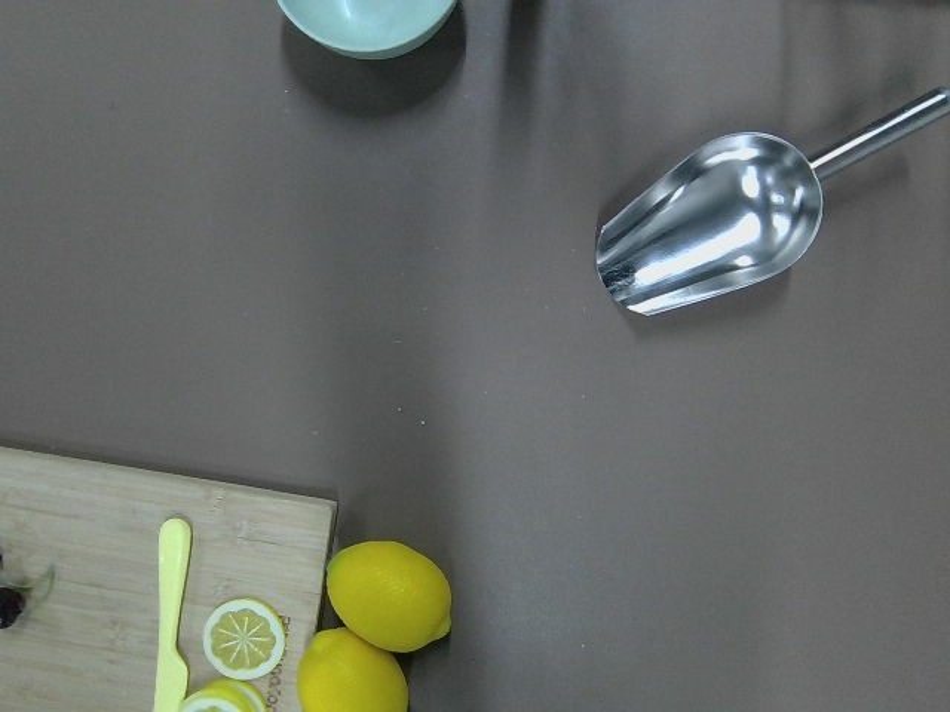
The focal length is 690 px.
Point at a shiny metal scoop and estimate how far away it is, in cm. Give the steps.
Position in the image: (731, 218)
Endpoints: (758, 134), (799, 256)
Span in pixels = sqrt((799 - 758)^2 + (256 - 134)^2) = 129 px
Actual span ≈ 8.5 cm
Distance = focal length * actual span / span in pixels = 690 * 8.5 / 129 = 45.5 cm
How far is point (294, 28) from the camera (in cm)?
50.4
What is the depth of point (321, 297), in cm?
50.4
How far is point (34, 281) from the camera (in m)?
0.51
